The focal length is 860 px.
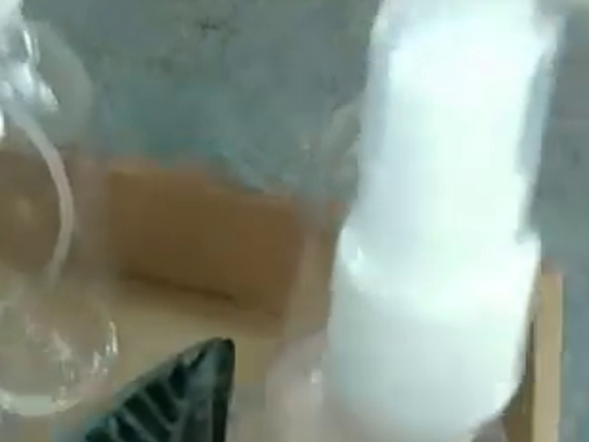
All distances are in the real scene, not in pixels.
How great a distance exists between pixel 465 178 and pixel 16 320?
0.495 feet

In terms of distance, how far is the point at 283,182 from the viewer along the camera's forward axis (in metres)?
0.26

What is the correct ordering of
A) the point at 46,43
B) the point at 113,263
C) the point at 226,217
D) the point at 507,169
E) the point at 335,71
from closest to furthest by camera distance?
the point at 507,169 < the point at 46,43 < the point at 226,217 < the point at 113,263 < the point at 335,71

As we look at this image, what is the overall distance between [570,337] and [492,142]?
14.9 centimetres

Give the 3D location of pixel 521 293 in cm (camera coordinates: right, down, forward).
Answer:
(3.0, 1.0, 11.4)

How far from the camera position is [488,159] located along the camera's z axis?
10.6cm

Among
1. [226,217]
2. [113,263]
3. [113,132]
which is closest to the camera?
[226,217]

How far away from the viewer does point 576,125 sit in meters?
0.29

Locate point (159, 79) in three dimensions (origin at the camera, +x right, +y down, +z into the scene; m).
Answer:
(-0.045, -0.047, 0.287)

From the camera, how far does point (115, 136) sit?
27.0 centimetres

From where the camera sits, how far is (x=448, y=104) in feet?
0.34

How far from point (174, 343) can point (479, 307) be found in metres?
0.13

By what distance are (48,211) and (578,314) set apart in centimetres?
15.0

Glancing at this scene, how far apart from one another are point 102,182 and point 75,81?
0.05 metres

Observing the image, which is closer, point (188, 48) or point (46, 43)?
point (46, 43)

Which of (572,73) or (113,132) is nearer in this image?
(113,132)

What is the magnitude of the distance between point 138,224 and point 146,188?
0.01 metres

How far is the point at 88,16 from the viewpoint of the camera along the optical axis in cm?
30.4

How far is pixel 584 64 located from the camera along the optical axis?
313 millimetres

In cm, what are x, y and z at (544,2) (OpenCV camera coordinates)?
(9.7, -8.5, 33.3)

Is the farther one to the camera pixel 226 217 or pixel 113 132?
pixel 113 132

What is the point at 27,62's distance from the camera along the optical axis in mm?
145

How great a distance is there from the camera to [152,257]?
0.23 m
